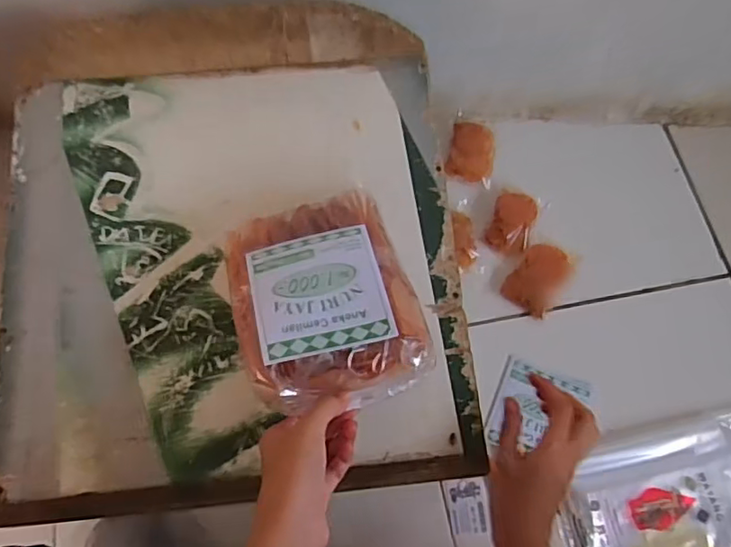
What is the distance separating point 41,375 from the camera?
486mm

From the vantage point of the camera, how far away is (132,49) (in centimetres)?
53.5

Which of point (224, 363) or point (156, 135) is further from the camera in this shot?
point (156, 135)

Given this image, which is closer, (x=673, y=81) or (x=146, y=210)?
(x=146, y=210)

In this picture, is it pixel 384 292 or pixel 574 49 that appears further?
pixel 574 49

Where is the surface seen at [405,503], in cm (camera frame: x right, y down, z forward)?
(4.2, 24.2, 61.8)

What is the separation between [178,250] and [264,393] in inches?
7.33

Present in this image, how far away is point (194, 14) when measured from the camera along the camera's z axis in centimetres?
50.9

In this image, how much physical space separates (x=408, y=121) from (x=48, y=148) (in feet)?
1.107

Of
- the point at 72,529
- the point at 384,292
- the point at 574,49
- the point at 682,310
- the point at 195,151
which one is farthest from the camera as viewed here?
the point at 682,310

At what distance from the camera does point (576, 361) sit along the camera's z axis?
0.920 meters

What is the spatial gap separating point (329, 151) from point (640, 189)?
1.540ft

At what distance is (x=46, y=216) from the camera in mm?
527

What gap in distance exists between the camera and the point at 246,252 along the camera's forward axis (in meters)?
0.457

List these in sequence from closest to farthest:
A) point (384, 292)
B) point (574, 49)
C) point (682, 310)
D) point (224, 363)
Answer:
point (384, 292), point (224, 363), point (574, 49), point (682, 310)

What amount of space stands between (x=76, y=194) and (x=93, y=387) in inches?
7.14

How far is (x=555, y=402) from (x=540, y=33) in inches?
17.32

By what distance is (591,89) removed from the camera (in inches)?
29.30

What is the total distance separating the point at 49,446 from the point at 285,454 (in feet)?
0.755

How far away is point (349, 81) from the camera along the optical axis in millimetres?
572

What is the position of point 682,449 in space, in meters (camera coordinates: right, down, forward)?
(0.333, 0.185, 0.616)

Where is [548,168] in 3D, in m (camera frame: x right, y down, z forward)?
(0.266, -0.152, 0.850)

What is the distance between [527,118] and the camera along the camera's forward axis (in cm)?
79.5
